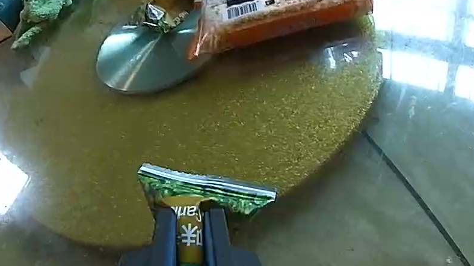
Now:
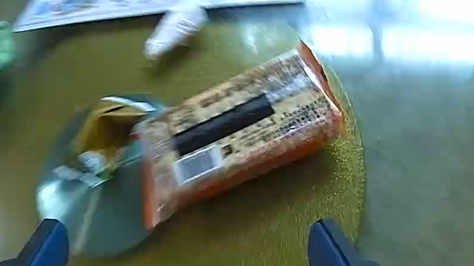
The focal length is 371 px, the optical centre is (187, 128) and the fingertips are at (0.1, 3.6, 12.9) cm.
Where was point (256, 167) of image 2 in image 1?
[292, 18]
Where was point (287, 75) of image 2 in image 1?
out of view
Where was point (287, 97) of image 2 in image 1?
out of view
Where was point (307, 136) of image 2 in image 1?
[339, 0]
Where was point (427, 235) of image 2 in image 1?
[450, 121]
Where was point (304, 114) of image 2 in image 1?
out of view
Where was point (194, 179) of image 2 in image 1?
[237, 18]
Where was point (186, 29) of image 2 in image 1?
out of view
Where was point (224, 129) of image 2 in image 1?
out of view
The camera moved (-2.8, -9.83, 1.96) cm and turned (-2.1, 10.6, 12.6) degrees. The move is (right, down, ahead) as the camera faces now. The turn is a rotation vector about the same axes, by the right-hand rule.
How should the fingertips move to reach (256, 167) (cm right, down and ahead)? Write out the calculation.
Match in image 1: (292, 18)
Lens distortion: small
Without the rotation = (292, 18) rotated by (2.1, -10.6, -12.6) degrees = (195, -6)
Disparity in y = -6 - 167 = -173 px
Pixels from centre = -6 - 128 = -134 px
Depth = (focal length * move down - pixels from centre * move ahead) / disparity = (371 * (-9.83) - (-134) * 1.96) / (-173) = (-3646.93 - (-262.64)) / (-173) = -3384.29 / (-173) = 19.6 cm
Right of the camera = (x - centre x) * depth / focal length = (256 - 187) * 19.6 / 371 = 3.6 cm
Down from the camera = (y - centre y) * depth / focal length = (167 - 128) * 19.6 / 371 = 2.1 cm
From the fingertips = (right, down, depth) - fingertips = (3.6, 2.1, 19.6) - (0.1, 3.6, 12.9) = (3.5, -1.5, 6.7) cm
Is that point where the fingertips would close? no
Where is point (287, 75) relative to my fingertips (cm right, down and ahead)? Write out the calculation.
Match in image 1: out of view, so can't triangulate
Depth by eye ~ 19.7 cm
Right of the camera ~ 5.5 cm
Down from the camera ~ -2.9 cm
From the fingertips = (right, down, depth) - fingertips = (5.5, -2.9, 19.7) - (0.1, 3.6, 12.9) = (5.4, -6.5, 6.8) cm
Is that point where the fingertips would close? no
